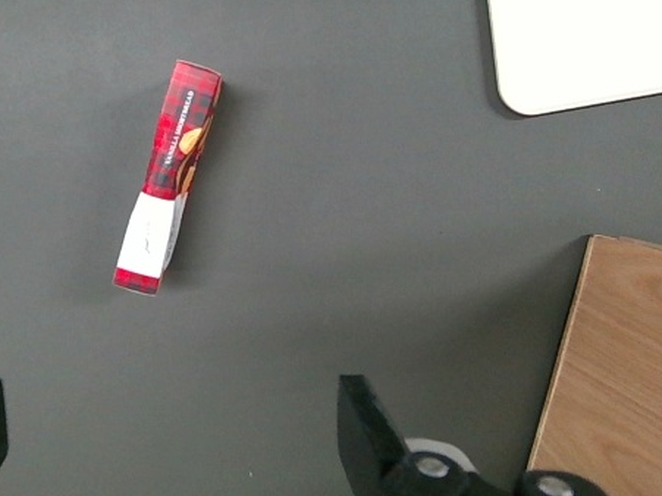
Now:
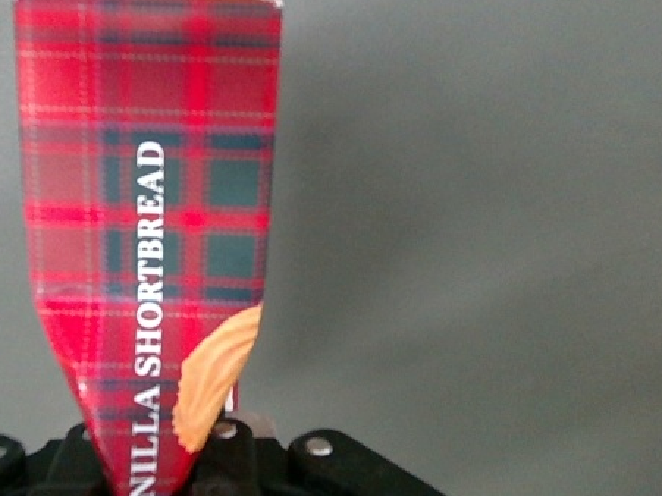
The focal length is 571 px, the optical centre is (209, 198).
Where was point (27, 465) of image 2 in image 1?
on the gripper
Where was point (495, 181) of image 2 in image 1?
[330, 184]
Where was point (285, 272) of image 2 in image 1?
[199, 198]
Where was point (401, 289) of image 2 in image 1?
[261, 231]
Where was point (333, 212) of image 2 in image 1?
[236, 171]
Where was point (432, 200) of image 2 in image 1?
[292, 183]
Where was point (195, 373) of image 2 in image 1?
moved
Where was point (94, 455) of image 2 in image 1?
on the gripper
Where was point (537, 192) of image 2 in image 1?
[352, 199]
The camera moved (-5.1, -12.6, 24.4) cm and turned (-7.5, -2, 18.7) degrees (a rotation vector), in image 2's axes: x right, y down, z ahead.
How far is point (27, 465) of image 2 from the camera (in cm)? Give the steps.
Match in image 1: it moves with the camera, so can't triangulate
Depth by eye ≈ 11.2 cm
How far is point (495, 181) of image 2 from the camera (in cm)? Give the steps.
Match in image 1: (330, 184)
Lens distortion: small
With the camera's turn undone = (330, 184) rotated by (7.5, 2, -18.7) degrees = (329, 67)
Shift in x = 329 - 495 = -166 px
Pixels from centre = 329 - 209 = 120 px
Depth = (focal length * move right - pixels from centre * move ahead) / shift = (571 * (-5.1) - 120 * 24.4) / (-166) = (-2912.1 - 2928) / (-166) = -5840.1 / (-166) = 35.2 cm
